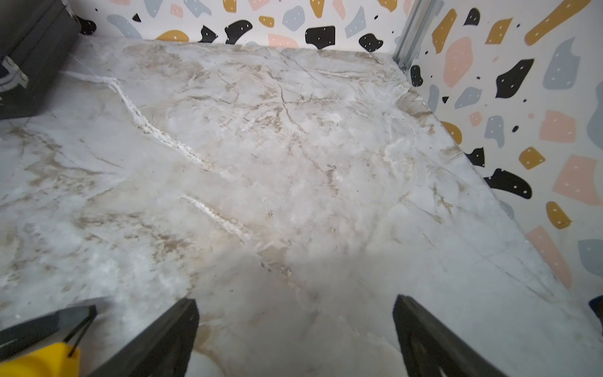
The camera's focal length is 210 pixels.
Operator: Estimate the true distance between pixel 531,296 and pixel 367,74. (in cm)
Robot: In the real scene, pixel 531,296 and pixel 367,74 are separated by 29.5cm, point to point.
Operator: Estimate the true distance between pixel 422,43 and pixel 104,72. (in cm)
Robot: In the real scene, pixel 422,43 and pixel 104,72 are separated by 49.1cm, point to point.
Operator: Estimate the true distance between pixel 224,138 and pixel 484,41. (in cm)
Robot: In the real scene, pixel 224,138 and pixel 484,41 are separated by 35.2cm, point to point.
Operator: Which is the far one, pixel 367,74 or pixel 422,43?
Robot: Of pixel 367,74 and pixel 422,43, the one farther from the camera is pixel 422,43.
Operator: What's the distance from my viewpoint to pixel 162,37? (in cm)
Robot: The depth of pixel 162,37 is 36.1cm.
Operator: Guess how far pixel 104,72 is from the lens. (in cm)
Robot: The depth of pixel 104,72 is 26.5cm.
Operator: In this picture, how far from the camera is pixel 224,138? (in cm)
Robot: By my estimate, pixel 224,138 is 21.9cm from the camera.
Operator: Camera-to-pixel 484,41 range? (in cm)
Robot: Pixel 484,41 sits 27.8cm from the camera.
